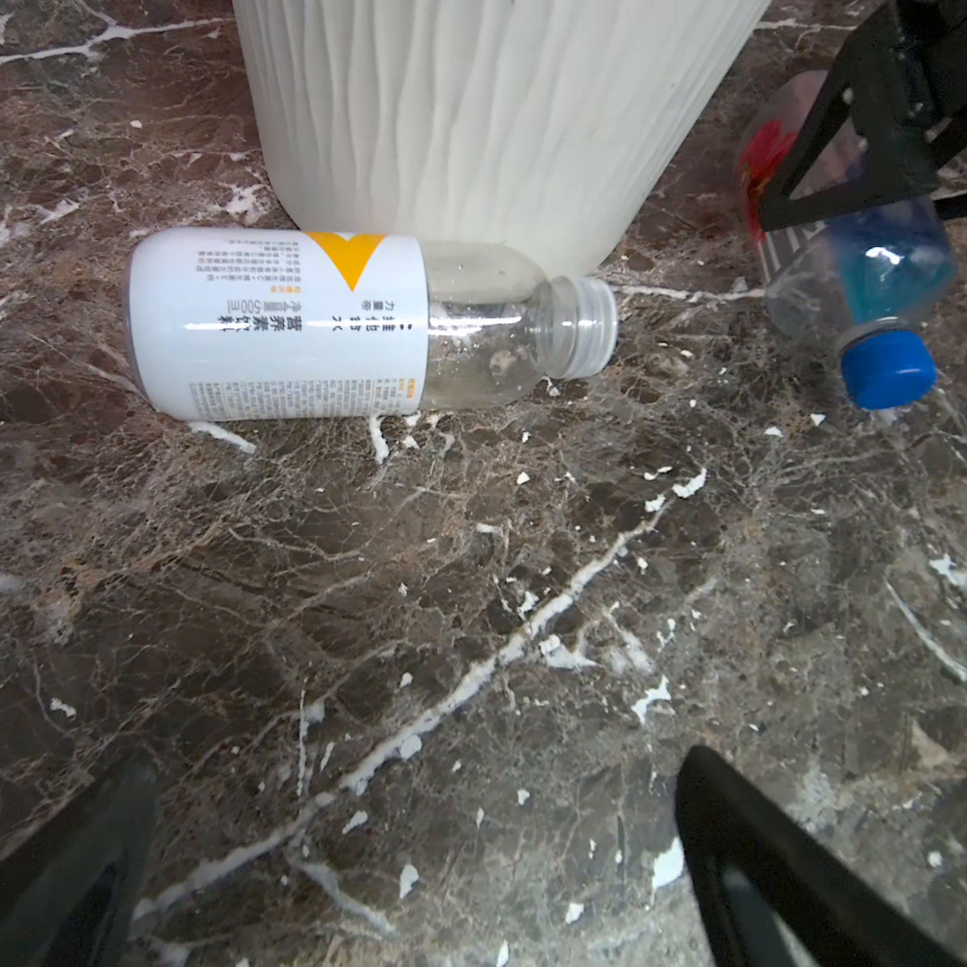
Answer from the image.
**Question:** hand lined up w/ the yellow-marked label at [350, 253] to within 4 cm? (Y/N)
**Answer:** N

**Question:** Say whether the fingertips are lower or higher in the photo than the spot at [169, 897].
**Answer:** higher

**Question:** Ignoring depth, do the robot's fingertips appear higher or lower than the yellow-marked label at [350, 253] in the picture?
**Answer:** lower

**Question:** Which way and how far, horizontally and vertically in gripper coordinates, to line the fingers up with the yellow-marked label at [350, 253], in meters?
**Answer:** 0.020 m left, 0.064 m up

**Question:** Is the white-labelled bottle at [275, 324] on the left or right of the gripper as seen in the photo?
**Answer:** left

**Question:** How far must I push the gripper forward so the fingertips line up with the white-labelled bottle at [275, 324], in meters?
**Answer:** 0.132 m

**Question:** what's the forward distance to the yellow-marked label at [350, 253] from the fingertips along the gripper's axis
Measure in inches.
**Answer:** 5.7 in

